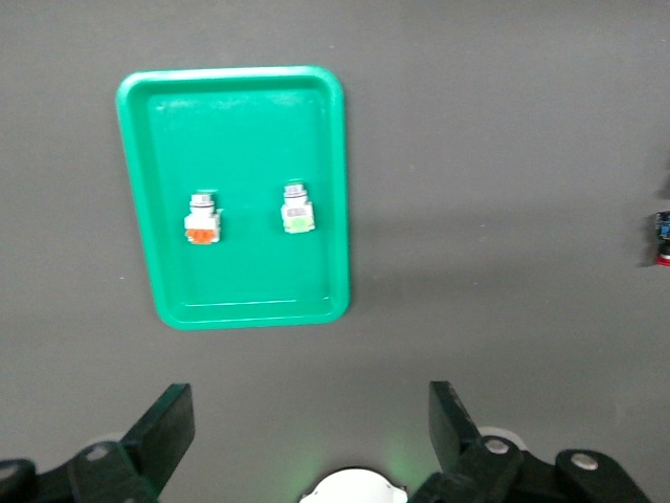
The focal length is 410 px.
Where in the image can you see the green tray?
[230, 75]

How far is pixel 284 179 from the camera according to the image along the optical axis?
535mm

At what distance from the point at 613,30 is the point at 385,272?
414 mm

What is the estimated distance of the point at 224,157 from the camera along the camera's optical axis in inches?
20.62

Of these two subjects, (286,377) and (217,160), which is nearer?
(217,160)

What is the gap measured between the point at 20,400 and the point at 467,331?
699 millimetres

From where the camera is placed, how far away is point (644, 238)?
0.582 meters

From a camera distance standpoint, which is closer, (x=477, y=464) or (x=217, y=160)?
(x=477, y=464)

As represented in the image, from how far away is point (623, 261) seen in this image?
23.32 inches

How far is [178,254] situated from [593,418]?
2.358 feet

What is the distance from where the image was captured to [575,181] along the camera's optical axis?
0.552 meters

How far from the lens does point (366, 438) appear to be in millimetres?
674

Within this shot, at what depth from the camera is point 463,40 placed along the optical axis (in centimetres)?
49.2

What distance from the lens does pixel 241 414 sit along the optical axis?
0.650 metres

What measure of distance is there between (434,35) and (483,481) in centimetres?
51.7

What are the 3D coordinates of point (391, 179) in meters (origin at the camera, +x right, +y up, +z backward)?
(0.070, 0.102, -0.542)

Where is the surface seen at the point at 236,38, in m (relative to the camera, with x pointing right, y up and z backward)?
(-0.122, 0.260, -0.481)

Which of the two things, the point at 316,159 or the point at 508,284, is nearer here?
the point at 316,159
